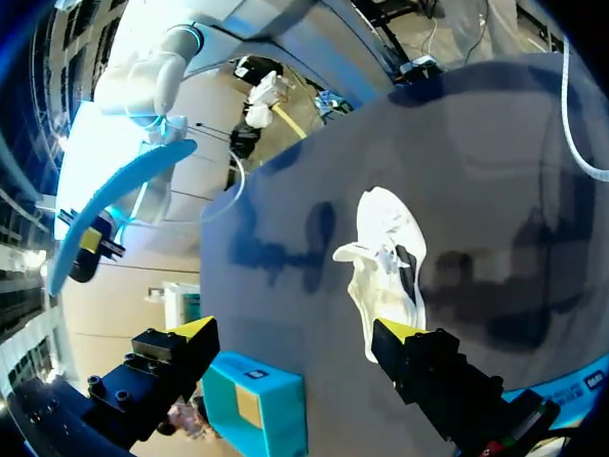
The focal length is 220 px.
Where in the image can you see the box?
[258,409]

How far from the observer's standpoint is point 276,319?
0.547 m

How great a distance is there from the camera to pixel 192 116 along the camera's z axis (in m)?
2.038

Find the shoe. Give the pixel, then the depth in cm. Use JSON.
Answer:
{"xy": [387, 255], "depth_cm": 27.2}

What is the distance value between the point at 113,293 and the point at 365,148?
236.2 cm

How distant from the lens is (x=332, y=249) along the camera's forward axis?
0.466 metres

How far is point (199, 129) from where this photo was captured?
6.936 feet

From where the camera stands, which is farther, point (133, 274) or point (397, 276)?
point (133, 274)

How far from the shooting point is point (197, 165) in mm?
2128

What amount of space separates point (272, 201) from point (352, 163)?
276 mm

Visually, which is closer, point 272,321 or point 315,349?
point 315,349

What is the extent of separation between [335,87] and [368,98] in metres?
0.140

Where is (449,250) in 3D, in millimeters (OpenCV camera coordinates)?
(241, 33, 301)

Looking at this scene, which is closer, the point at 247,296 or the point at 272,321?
the point at 272,321

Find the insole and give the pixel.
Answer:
(119, 182)

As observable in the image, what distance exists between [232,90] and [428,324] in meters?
3.186

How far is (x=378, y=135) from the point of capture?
426 millimetres

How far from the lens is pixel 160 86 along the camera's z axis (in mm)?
261

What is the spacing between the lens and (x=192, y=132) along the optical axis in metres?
2.054

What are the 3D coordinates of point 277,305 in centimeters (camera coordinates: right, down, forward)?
(-7.2, 20.8, 55.4)
